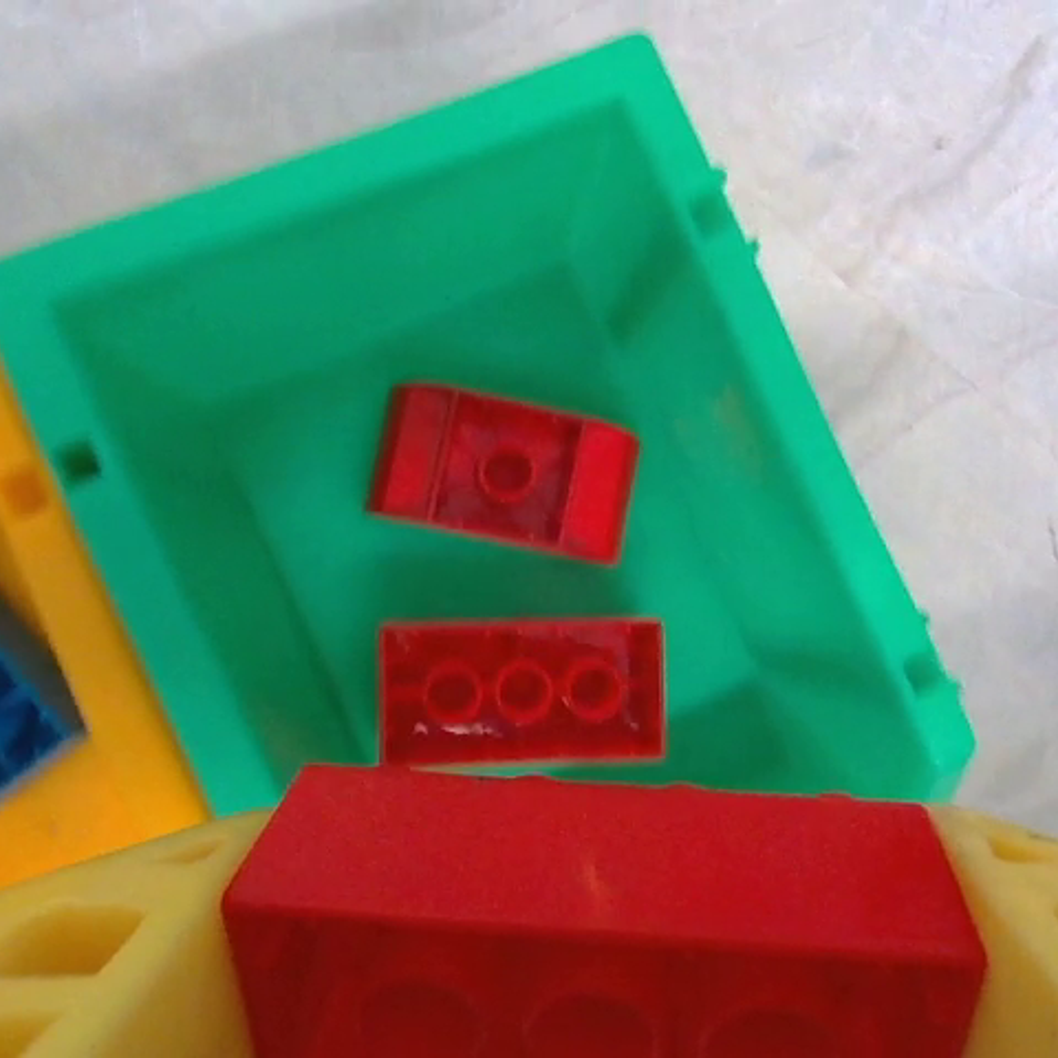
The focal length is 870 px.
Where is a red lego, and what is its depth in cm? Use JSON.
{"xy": [415, 913], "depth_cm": 7.3}
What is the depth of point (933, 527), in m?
0.236
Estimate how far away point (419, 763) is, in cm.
19.1
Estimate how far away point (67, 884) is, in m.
0.072
